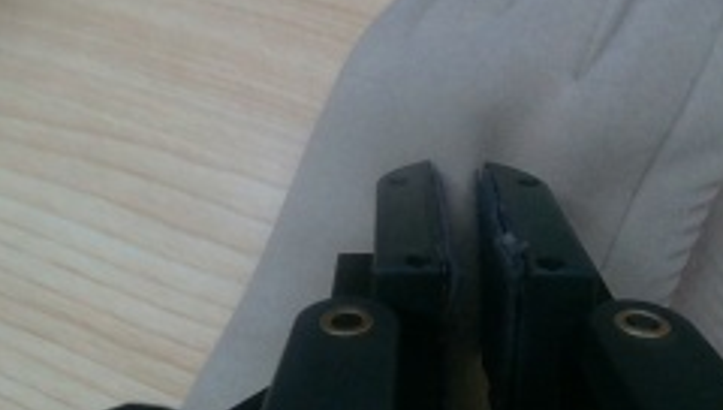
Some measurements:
Please report the distance between the lens and the spot at <37, 342>. Reply in plain English. -> 0.157 m.
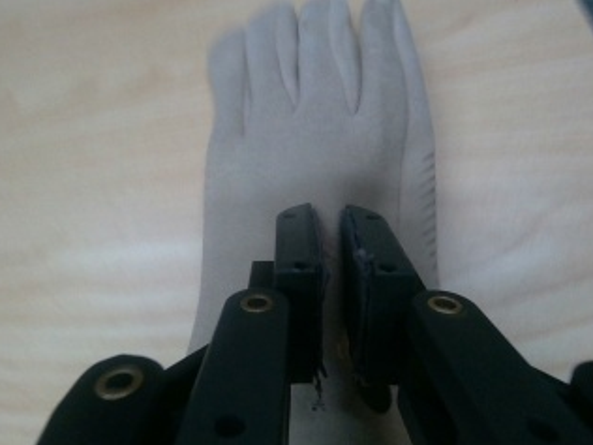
Please report the distance between the lens and the spot at <545, 228>. Reply in plain English. -> 0.130 m.
